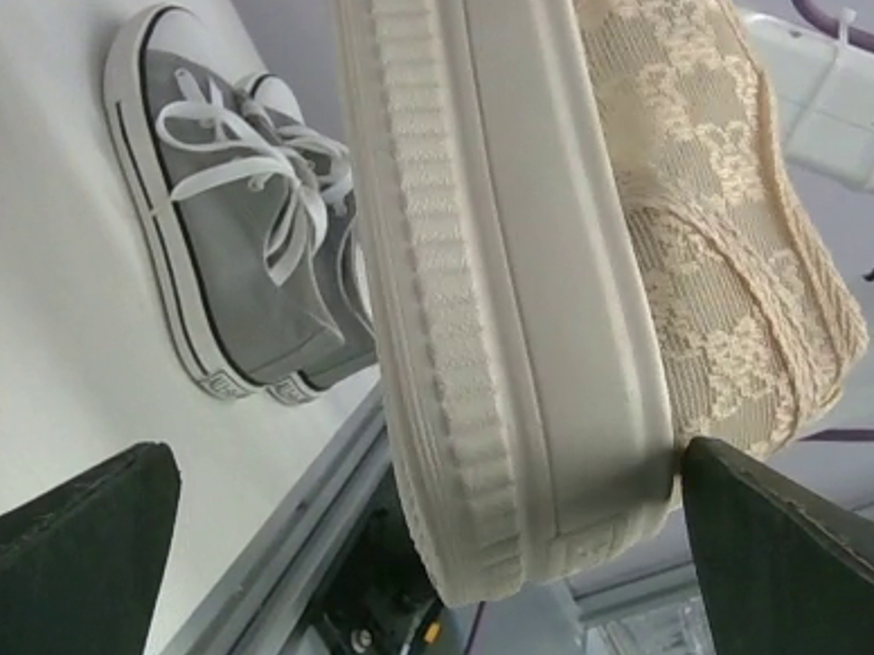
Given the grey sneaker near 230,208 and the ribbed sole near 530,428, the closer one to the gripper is the ribbed sole.
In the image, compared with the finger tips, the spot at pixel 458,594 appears lower.
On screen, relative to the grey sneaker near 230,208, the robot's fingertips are lower.
